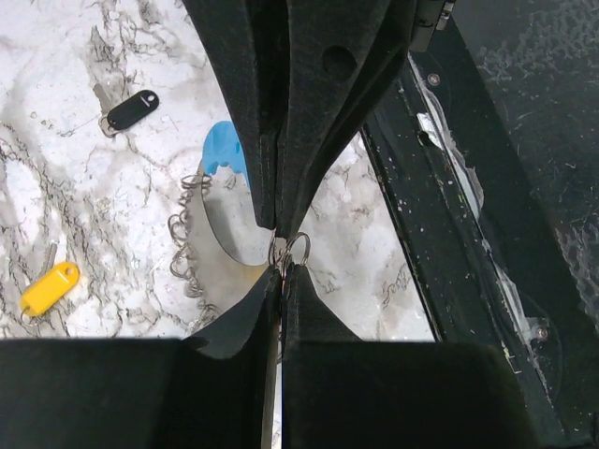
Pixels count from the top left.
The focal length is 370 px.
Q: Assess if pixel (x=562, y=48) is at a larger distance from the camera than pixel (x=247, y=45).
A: Yes
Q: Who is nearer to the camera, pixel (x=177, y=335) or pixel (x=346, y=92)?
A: Should be pixel (x=346, y=92).
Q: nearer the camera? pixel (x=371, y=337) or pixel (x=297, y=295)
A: Going with pixel (x=297, y=295).
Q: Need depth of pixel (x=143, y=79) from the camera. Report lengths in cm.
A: Around 33.1 cm.
